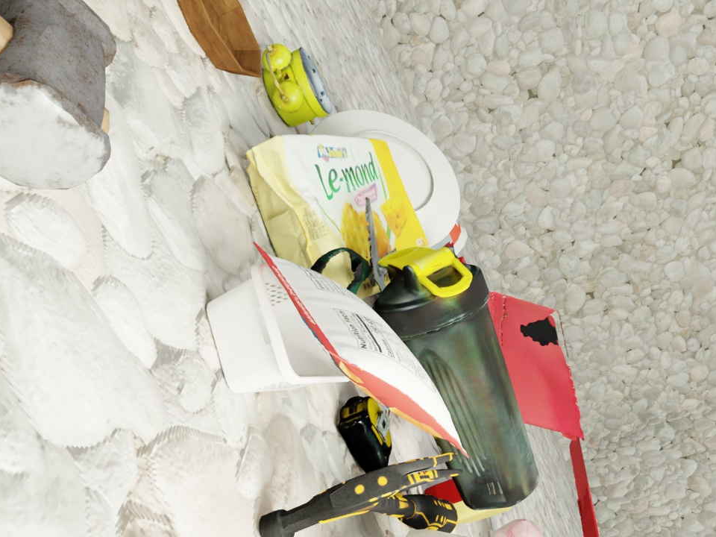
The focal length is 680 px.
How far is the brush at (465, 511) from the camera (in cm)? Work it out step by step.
Opposite edges: (424, 490), (510, 508)
Physical span across the line of sight ≈ 10.4 cm
Apparent span = √((510 - 424)² + (508 - 490)²) = 88 px
Distance from the camera = focal length × physical span / apparent span = 680 × 10.4 / 88 = 80.4 cm
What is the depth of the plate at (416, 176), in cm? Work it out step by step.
Opposite edges: (325, 117), (450, 236)
Physical span across the line of sight ≈ 21.1 cm
Apparent span = √((450 - 325)² + (236 - 117)²) = 173 px
Distance from the camera = focal length × physical span / apparent span = 680 × 21.1 / 173 = 82.9 cm
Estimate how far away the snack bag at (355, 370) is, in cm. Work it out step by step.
Opposite edges: (255, 244), (468, 455)
Physical span across the line of sight ≈ 19.0 cm
Apparent span = √((468 - 255)² + (455 - 244)²) = 300 px
Distance from the camera = focal length × physical span / apparent span = 680 × 19.0 / 300 = 43.1 cm
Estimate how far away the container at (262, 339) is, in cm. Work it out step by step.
Opposite edges: (258, 263), (341, 381)
Physical span across the line of sight ≈ 10.3 cm
Apparent span = √((341 - 258)² + (381 - 263)²) = 144 px
Distance from the camera = focal length × physical span / apparent span = 680 × 10.3 / 144 = 48.6 cm
